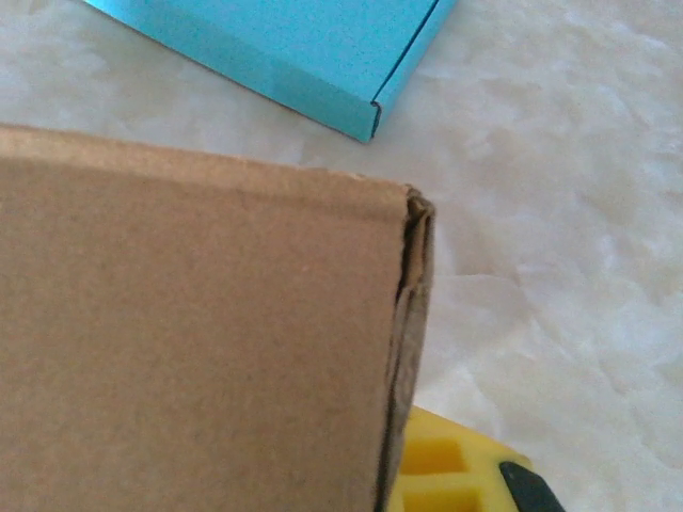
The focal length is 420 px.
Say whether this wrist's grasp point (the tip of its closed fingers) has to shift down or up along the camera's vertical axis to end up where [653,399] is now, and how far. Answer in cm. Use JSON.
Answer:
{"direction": "down", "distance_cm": 2.9}

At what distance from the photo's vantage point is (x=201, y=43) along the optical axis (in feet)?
0.698

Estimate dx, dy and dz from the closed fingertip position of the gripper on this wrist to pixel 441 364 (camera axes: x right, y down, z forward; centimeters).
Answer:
(4.4, 1.2, 9.7)

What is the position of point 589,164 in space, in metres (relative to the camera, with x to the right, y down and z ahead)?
(0.133, -0.052, 0.224)

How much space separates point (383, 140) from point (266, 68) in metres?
0.069

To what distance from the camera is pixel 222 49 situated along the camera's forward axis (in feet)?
0.687

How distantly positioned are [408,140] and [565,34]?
125mm

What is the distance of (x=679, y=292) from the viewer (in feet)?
0.677

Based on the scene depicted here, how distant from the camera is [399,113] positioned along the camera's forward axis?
0.226m

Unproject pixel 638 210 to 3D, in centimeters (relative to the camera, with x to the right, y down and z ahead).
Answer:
(15.6, -2.6, 21.8)

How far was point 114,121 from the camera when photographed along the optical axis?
21.5 centimetres

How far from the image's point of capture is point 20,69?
0.221m

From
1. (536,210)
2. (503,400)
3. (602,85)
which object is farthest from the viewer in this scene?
(602,85)

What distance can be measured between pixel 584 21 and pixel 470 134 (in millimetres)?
114

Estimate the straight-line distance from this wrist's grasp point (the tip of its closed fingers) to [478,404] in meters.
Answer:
0.114

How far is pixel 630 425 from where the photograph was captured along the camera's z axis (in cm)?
18.7

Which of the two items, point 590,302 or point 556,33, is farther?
point 556,33

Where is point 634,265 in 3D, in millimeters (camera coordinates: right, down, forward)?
(147, 2, 209)

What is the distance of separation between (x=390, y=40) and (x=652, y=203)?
6.36 inches

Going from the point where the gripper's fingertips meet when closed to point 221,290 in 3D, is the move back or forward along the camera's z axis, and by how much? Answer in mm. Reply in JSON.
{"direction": "back", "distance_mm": 44}

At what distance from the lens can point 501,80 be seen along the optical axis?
0.236m

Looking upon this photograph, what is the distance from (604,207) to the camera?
0.713 ft

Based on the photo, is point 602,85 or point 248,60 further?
point 602,85

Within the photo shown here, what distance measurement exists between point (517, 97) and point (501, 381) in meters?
0.155

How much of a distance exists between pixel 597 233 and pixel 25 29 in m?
0.324

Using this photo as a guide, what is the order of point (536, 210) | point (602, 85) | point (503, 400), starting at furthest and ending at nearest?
point (602, 85), point (536, 210), point (503, 400)

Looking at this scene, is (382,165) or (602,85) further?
(602,85)
